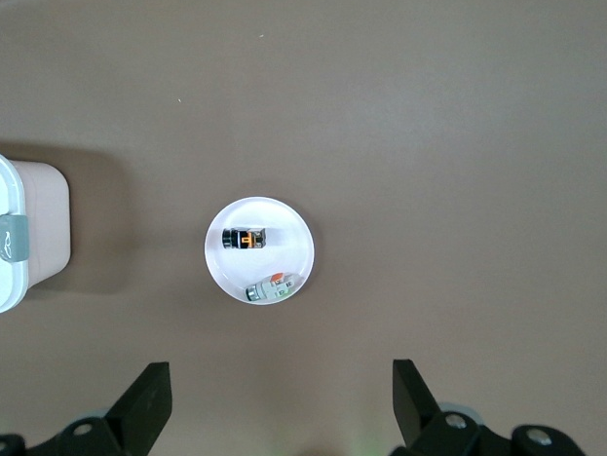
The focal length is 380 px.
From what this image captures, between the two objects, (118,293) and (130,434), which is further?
(118,293)

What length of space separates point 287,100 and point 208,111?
13.1cm

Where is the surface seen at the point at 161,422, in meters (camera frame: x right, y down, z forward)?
(-0.053, 0.072, 0.138)

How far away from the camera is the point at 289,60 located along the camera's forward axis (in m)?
0.594

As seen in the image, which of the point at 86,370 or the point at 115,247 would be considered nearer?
the point at 115,247

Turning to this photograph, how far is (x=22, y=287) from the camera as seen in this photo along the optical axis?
0.533 metres

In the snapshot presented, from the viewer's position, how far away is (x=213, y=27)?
596mm

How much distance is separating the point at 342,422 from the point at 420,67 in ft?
2.048

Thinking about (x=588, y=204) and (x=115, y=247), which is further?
(x=115, y=247)

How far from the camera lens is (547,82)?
567 mm

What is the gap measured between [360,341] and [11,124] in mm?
714

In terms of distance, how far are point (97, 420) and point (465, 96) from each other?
2.038 feet

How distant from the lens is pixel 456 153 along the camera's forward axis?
23.42 inches

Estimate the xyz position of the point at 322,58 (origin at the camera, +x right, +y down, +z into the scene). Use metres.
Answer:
(0.031, -0.265, 0.589)

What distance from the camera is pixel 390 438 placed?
2.246 ft

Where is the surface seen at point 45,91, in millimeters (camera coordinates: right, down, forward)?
(-436, -231, 635)

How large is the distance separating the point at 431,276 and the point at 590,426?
15.46 inches

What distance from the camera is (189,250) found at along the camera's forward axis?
65.9 cm

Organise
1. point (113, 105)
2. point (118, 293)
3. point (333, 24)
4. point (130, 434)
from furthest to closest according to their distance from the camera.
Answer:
point (118, 293) > point (113, 105) > point (333, 24) > point (130, 434)

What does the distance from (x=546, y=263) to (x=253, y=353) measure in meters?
0.521

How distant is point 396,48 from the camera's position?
57.8 cm

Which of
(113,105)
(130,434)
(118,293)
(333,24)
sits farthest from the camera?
(118,293)

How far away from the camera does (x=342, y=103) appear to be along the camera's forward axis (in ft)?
1.961
